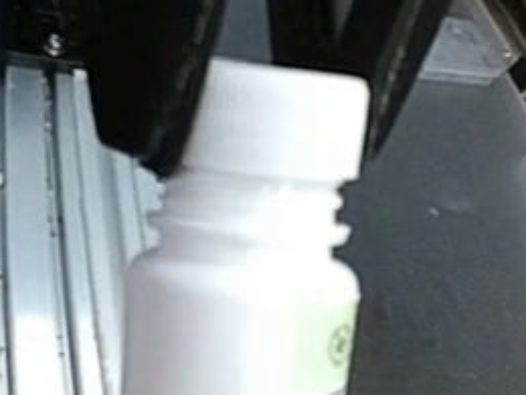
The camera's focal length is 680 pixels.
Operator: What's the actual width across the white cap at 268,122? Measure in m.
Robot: 0.012 metres
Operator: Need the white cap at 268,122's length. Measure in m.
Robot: 0.019 metres
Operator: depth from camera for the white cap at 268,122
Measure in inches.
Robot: 2.8 inches
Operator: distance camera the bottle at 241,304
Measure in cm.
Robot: 7.0 centimetres
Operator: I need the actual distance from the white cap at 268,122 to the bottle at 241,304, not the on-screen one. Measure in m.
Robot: 0.020 metres
